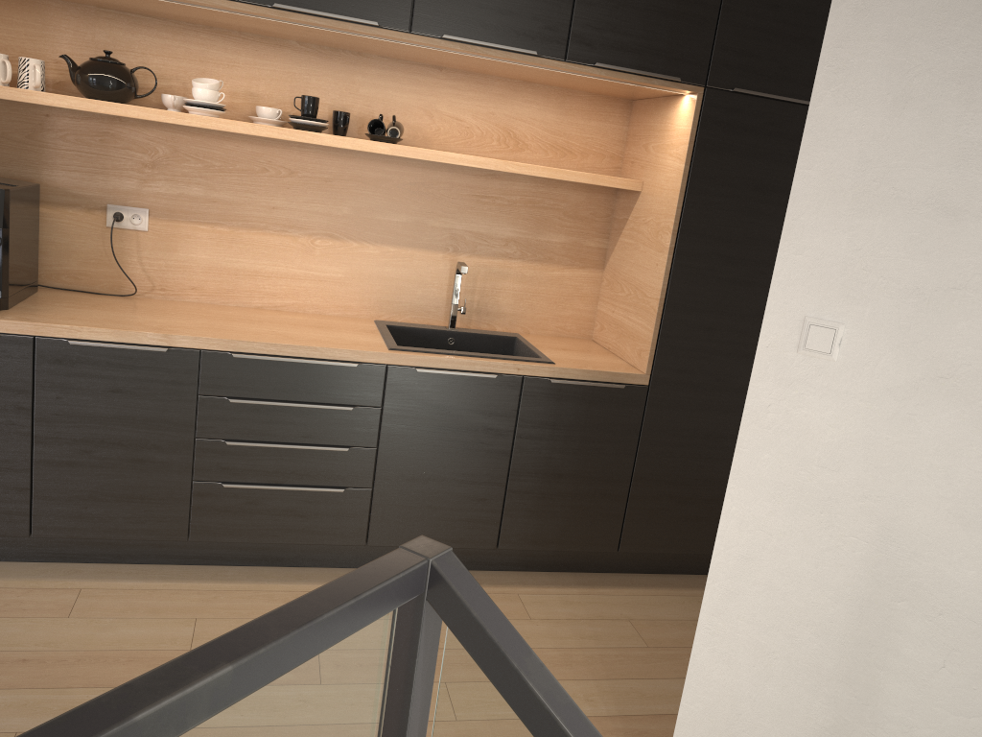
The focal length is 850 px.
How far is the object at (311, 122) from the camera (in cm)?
312.4
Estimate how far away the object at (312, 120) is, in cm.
312.2
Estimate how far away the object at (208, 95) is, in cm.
300.9
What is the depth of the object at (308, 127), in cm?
312.7
